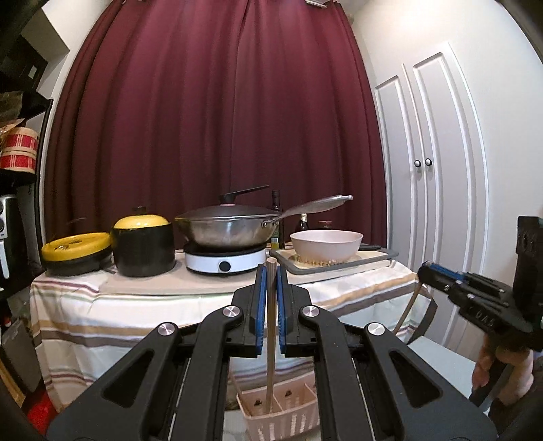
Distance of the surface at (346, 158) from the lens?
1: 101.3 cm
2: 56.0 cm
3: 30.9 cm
1

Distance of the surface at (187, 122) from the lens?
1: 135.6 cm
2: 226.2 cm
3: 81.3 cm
3

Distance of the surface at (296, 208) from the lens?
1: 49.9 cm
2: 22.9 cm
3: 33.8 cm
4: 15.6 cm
1

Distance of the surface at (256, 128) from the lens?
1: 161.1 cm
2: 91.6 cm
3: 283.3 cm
2

